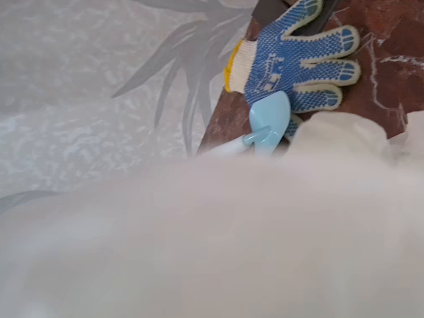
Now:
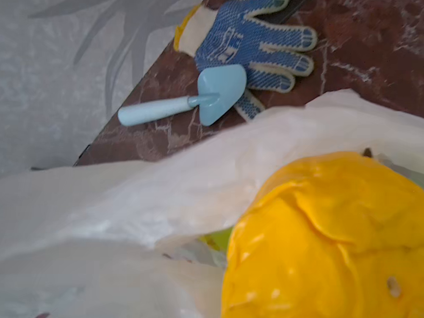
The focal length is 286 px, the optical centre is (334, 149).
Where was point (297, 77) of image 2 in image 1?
[343, 88]
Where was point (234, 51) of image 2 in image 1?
[278, 76]
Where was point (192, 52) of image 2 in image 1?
[242, 89]
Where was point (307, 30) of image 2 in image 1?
[346, 30]
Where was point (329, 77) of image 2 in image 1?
[381, 77]
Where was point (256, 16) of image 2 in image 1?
[292, 33]
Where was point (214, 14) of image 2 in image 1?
[255, 44]
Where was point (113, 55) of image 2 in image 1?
[184, 110]
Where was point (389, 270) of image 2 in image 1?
moved
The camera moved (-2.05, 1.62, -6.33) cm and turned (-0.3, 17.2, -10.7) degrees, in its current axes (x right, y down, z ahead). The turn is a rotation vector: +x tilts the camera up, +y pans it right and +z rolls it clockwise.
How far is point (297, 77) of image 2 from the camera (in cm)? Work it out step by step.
Match in image 1: (343, 88)
Lens distortion: small, but non-square pixels can throw off triangulation
Depth ≈ 35.2 cm
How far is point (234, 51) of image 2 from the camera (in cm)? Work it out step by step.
Match in image 1: (278, 76)
Lens distortion: small, but non-square pixels can throw off triangulation
Depth ≈ 38.6 cm
